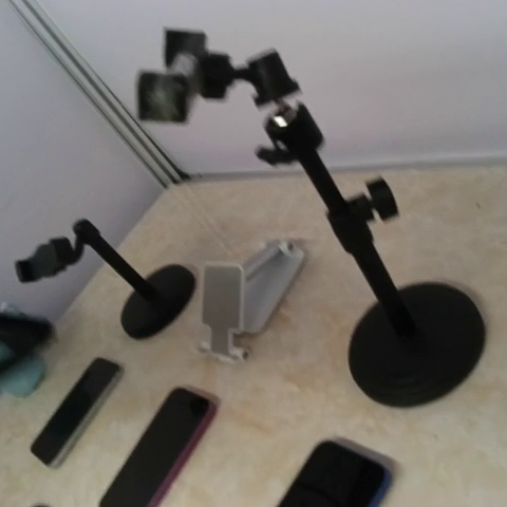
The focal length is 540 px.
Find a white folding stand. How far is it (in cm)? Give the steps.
Location: (252, 295)
Edges: (202, 351), (267, 243)
Span in pixels = sqrt((267 - 202)^2 + (351 - 243)^2) = 126 px
Actual span: about 13.5 cm
Depth = focal length * actual span / span in pixels = 540 * 13.5 / 126 = 57.9 cm
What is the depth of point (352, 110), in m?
0.626
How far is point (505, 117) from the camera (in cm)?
51.4
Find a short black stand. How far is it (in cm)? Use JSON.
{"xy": [158, 298], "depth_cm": 66.4}
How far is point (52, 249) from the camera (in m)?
0.528
